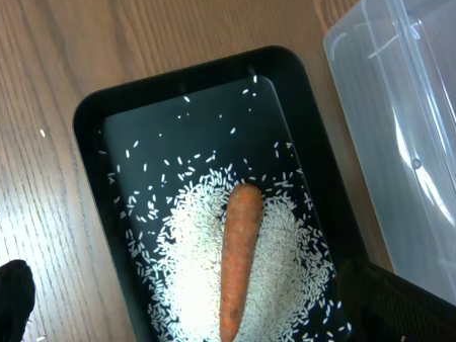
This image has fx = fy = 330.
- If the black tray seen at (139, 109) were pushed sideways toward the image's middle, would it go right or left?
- right
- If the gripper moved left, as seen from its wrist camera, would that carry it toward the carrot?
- no
